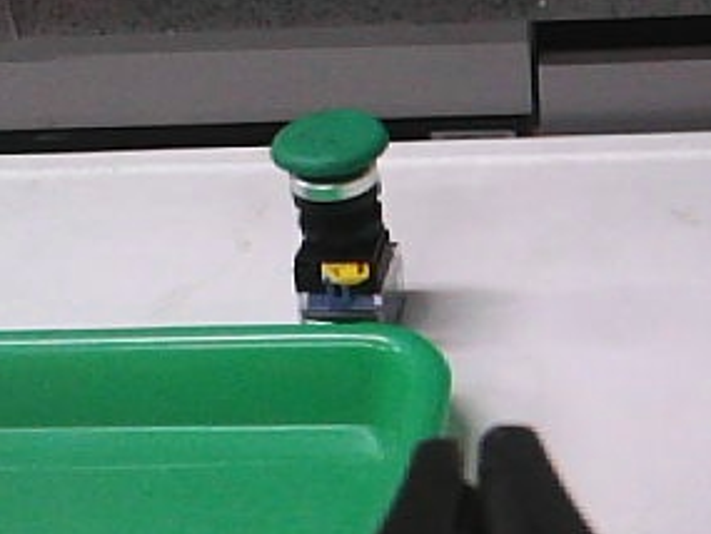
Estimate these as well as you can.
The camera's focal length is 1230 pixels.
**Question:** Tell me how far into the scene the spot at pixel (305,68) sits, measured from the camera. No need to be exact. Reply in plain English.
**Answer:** Roughly 55 cm from the viewpoint.

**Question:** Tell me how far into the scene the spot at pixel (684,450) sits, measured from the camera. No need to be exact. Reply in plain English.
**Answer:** Roughly 37 cm from the viewpoint.

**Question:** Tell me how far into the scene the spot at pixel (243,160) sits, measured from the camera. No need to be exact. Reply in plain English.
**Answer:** Roughly 57 cm from the viewpoint.

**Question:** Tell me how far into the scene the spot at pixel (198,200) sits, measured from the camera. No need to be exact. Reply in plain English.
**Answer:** Roughly 54 cm from the viewpoint.

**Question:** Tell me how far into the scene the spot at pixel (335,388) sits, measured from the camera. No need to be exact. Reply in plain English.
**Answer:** Roughly 40 cm from the viewpoint.

